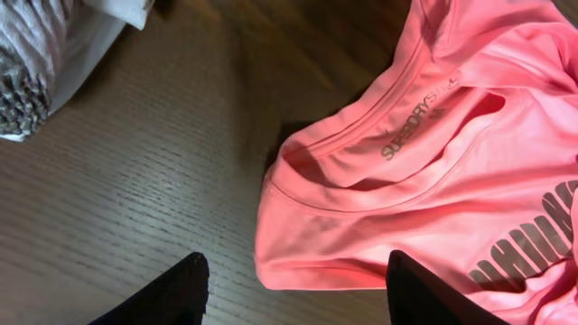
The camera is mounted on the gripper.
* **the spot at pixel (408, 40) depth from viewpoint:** 18.3 centimetres.
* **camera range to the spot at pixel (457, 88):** 19.4 centimetres.
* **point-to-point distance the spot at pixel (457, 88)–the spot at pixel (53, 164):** 25.1 centimetres.
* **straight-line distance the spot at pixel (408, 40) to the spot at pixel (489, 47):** 4.8 centimetres.
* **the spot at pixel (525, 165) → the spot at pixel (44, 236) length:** 32.4 centimetres.
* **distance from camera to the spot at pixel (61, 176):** 16.5 centimetres.
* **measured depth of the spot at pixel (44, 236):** 17.0 centimetres.
